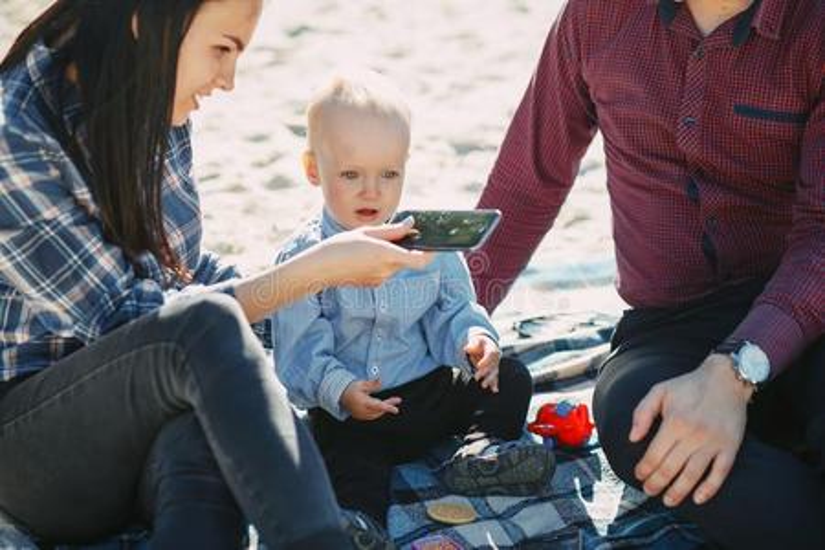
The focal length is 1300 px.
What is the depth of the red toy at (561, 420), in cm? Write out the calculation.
Edge pixels: (528, 424), (594, 425)
Real size ≈ 14.6 cm
Size in the image = √((594 − 528)² + (425 − 424)²) = 66 px
Distance from the camera = focal length × real size / size in the image = 1300 × 14.6 / 66 = 287.6 cm
